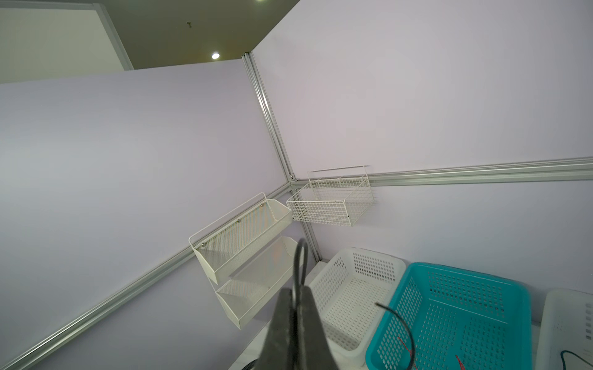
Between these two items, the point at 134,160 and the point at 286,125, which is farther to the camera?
the point at 286,125

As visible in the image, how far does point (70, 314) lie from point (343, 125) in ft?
2.872

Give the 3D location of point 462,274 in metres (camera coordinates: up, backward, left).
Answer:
(-0.250, -0.581, -0.474)

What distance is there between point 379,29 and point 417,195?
1.425 ft

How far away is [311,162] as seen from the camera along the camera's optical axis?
0.860m

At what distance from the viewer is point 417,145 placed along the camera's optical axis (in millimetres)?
562

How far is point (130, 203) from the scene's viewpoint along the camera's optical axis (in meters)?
0.595

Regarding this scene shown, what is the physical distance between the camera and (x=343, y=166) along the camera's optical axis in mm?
757

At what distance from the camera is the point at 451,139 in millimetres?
506

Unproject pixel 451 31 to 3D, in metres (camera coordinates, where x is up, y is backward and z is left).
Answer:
(0.287, -0.433, -0.330)

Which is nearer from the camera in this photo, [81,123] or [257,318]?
[81,123]

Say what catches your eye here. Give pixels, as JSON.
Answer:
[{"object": "black cable", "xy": [295, 266]}]

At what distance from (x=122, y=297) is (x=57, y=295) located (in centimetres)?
12.8

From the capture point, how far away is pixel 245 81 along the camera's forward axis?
85.6cm

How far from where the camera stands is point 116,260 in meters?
0.568

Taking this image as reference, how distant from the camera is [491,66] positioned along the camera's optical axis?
414mm

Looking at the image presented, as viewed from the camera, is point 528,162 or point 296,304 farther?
point 528,162

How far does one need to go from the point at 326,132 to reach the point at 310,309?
0.709 metres
